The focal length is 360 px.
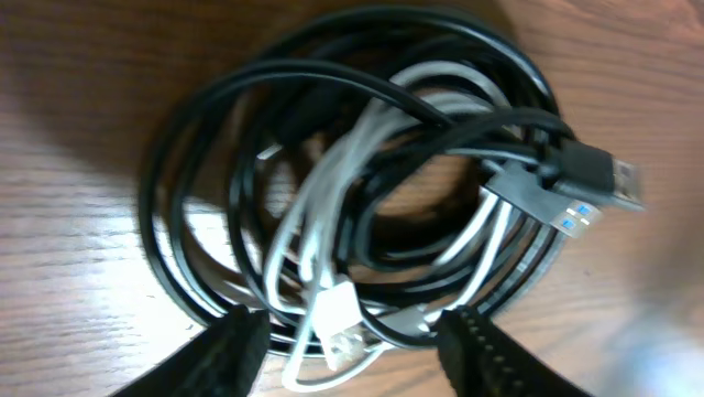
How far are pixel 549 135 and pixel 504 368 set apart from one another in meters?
0.064

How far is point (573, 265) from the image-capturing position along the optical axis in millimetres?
209

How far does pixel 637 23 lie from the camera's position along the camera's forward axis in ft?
0.459

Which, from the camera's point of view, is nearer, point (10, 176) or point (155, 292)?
point (10, 176)

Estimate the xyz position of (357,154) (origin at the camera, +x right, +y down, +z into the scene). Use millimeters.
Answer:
(1, -11, 91)

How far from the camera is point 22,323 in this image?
10.4 centimetres

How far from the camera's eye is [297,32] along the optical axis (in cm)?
9.1

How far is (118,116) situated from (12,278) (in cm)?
5.5

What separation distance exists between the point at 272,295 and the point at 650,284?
289mm

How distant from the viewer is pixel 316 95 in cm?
9.6

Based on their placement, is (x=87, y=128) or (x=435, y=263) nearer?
(x=87, y=128)

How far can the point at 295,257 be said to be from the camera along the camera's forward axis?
0.394ft

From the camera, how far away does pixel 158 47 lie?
3.37 inches

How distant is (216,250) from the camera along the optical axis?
0.380 ft

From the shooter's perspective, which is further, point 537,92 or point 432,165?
point 432,165

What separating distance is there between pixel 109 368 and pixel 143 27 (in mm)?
112

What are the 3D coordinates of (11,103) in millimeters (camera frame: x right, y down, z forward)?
(-77, -22, 80)
